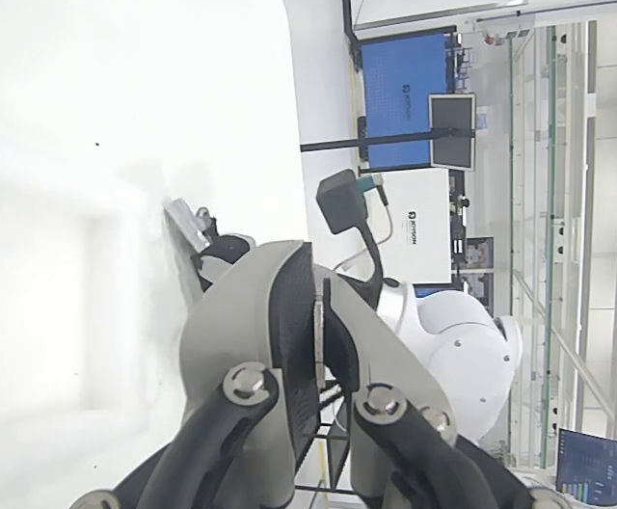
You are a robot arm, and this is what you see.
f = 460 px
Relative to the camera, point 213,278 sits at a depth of 0.421 m.
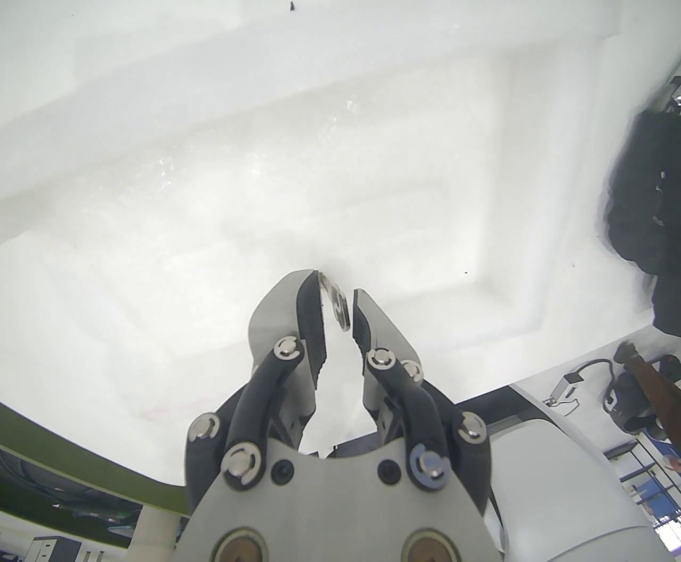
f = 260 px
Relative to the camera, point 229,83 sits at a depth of 0.104 m.
